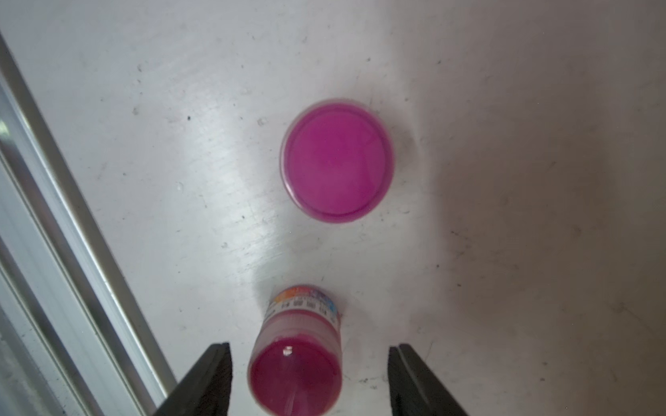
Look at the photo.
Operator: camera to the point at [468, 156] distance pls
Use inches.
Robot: ~4.4 inches
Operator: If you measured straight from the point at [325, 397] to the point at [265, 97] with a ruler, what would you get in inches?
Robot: ~4.2 inches
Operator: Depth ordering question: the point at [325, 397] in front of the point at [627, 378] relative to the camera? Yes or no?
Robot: yes
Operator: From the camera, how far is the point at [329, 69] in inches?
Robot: ~4.1 inches
